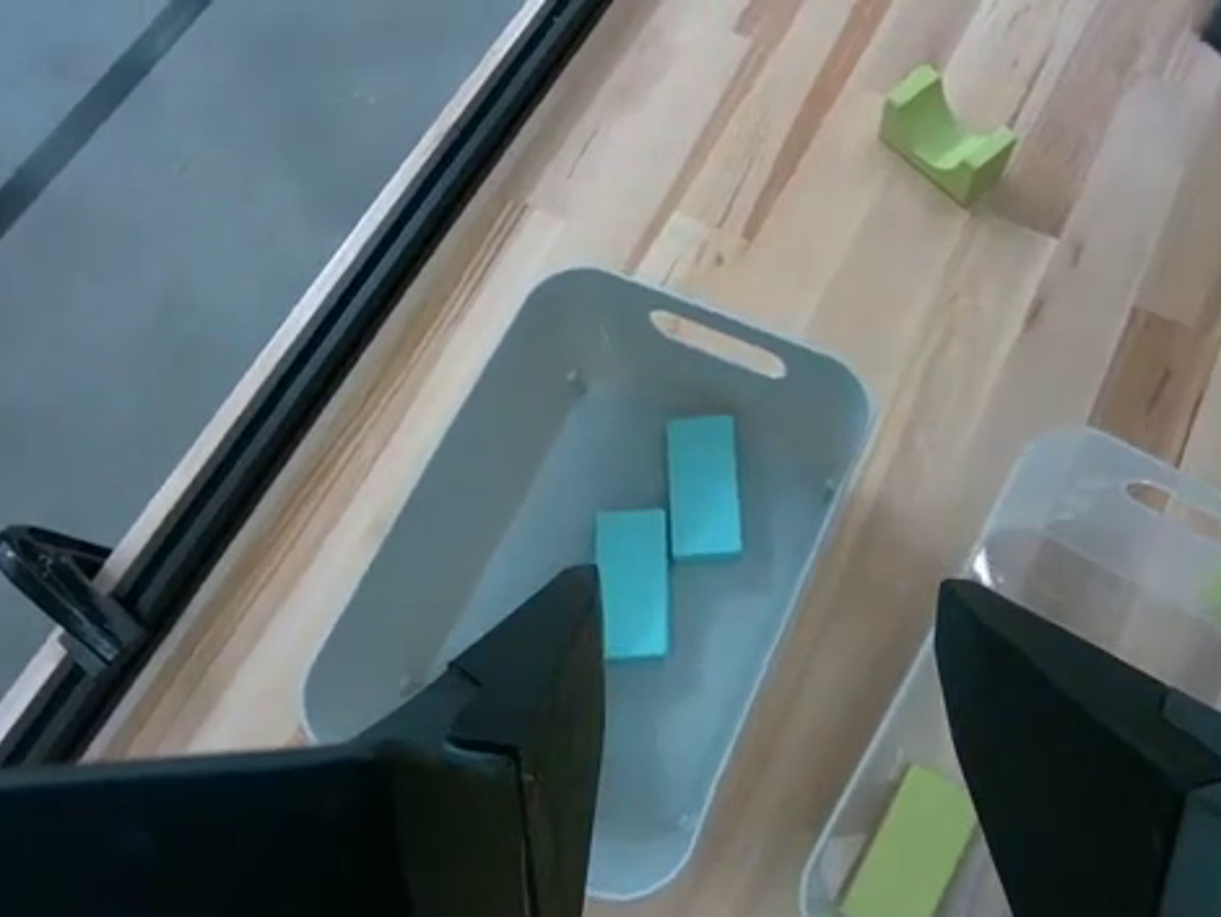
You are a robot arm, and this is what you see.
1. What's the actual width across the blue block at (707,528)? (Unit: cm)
2.9 centimetres
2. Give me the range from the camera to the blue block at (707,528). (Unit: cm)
35.1 centimetres
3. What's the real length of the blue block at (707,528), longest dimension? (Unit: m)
0.060 metres
